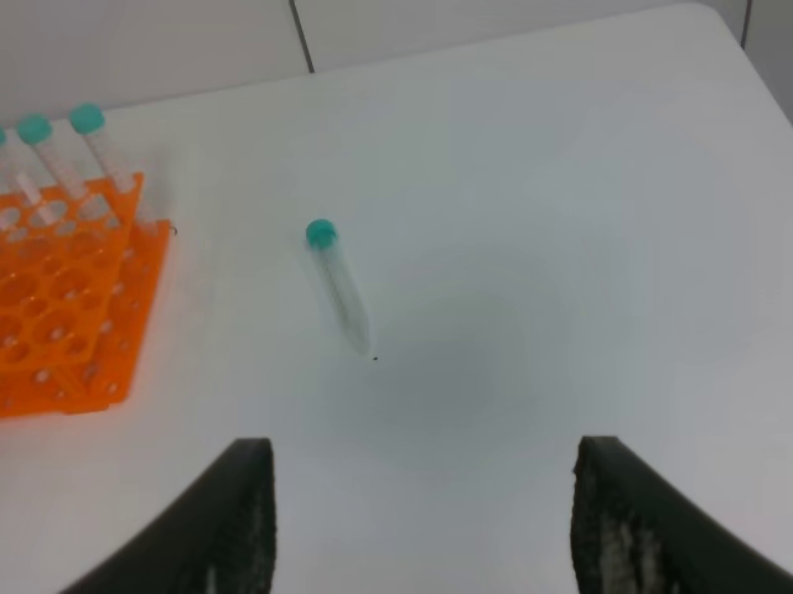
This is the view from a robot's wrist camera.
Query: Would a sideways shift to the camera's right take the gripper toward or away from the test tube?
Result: away from
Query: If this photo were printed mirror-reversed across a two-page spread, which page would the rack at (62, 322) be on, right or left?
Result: right
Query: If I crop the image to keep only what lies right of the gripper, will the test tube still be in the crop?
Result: no
